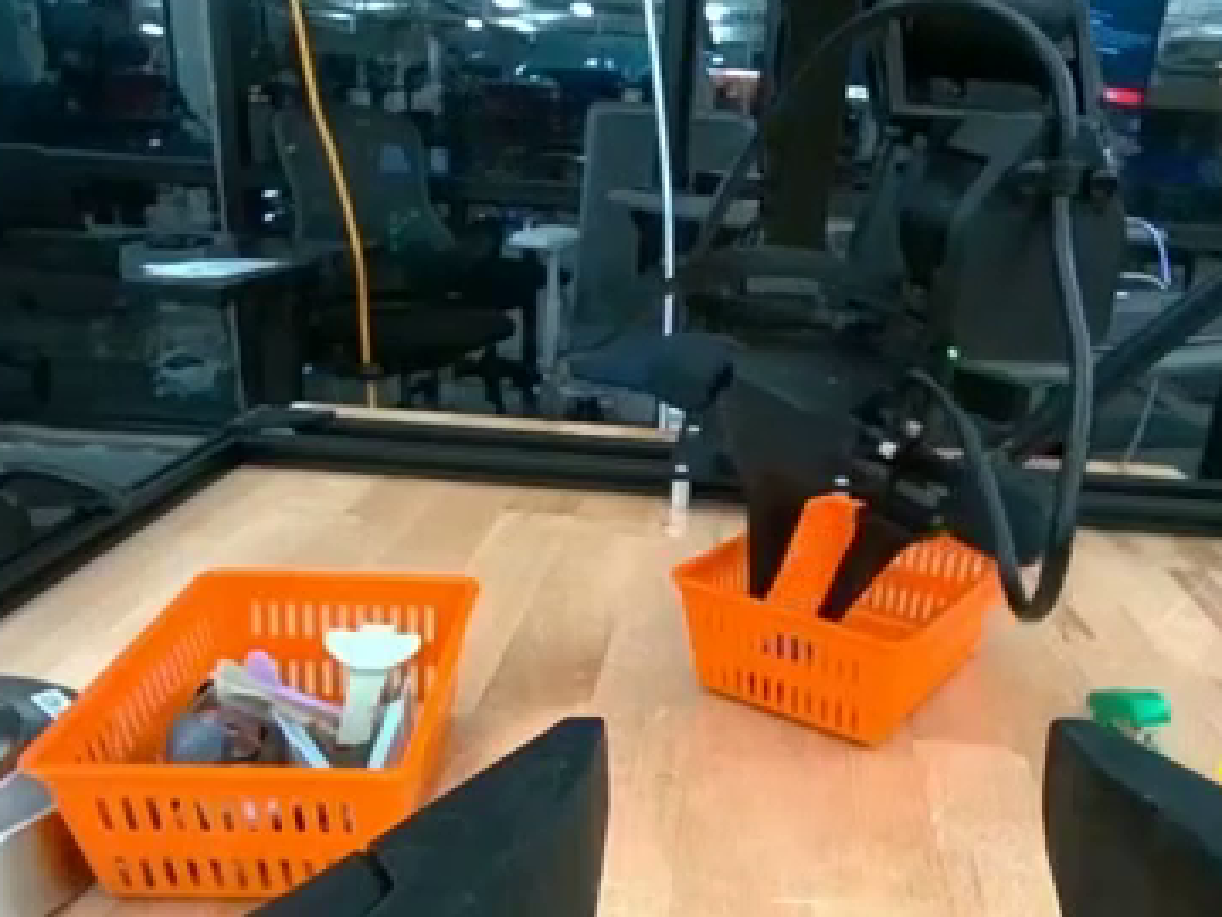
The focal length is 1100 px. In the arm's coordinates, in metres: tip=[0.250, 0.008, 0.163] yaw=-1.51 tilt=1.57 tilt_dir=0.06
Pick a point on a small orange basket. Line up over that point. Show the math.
Small orange basket: at (191, 830)
Where the gripper would land: below the image
Gap right in the image ≈ -0.161 m
Gap up in the image ≈ 0.189 m
Image right, in the arm's axes = (cos(yaw), sin(yaw)) = (cos(-1.51), sin(-1.51)) = (0.061, -0.998)
Image up, in the arm's axes = (-sin(yaw), cos(yaw)) = (0.998, 0.061)
Move = gap right * image right + gap up * image up = -0.161 * (0.061, -0.998) + 0.189 * (0.998, 0.061) = (0.179, 0.172) m
Goal = tip + move = (0.250, 0.008) + (0.179, 0.172) = (0.429, 0.180) m
Length of the move = sqrt(0.179^2 + 0.172^2) = 0.248 m
Lined up before the move (within 0.02 m)? 0.248 >= 0.02, so no
